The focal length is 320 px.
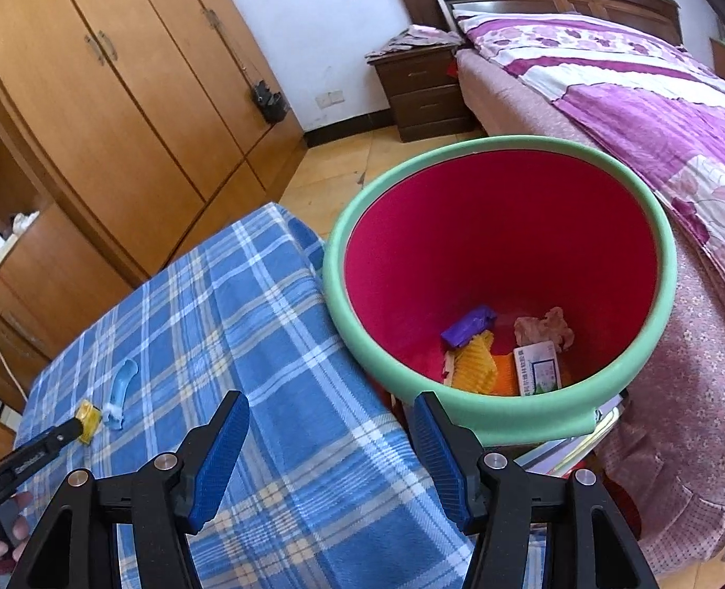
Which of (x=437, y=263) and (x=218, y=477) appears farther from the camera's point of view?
(x=437, y=263)

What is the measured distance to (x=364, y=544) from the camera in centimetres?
12.0

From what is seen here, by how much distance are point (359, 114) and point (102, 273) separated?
1781 mm

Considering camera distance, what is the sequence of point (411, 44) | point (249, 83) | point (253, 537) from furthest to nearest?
point (249, 83)
point (411, 44)
point (253, 537)

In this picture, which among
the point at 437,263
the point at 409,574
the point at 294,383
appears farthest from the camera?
the point at 437,263

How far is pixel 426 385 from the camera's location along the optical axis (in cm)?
15.2

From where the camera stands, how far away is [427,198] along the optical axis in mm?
291

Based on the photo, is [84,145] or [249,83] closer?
[84,145]

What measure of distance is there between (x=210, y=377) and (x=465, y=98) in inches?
63.65

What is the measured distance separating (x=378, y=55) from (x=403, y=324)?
65.33 inches

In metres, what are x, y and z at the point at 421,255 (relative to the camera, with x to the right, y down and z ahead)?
(0.060, -0.039, 0.322)

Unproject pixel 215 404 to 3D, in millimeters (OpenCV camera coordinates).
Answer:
(-104, 79, 206)

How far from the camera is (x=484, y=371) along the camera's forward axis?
0.312m

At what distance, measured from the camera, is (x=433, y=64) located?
51.33 inches

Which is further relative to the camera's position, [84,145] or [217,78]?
[217,78]

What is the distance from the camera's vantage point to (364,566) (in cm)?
11.3

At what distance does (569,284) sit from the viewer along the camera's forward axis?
303mm

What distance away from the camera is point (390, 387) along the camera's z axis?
0.552 ft

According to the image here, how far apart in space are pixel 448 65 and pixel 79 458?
1.866 meters

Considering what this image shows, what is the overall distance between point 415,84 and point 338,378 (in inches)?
66.45

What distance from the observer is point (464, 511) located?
6.2 cm

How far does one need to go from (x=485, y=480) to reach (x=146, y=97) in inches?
50.33

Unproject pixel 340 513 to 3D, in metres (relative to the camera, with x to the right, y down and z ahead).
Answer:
(-0.009, 0.109, 0.135)
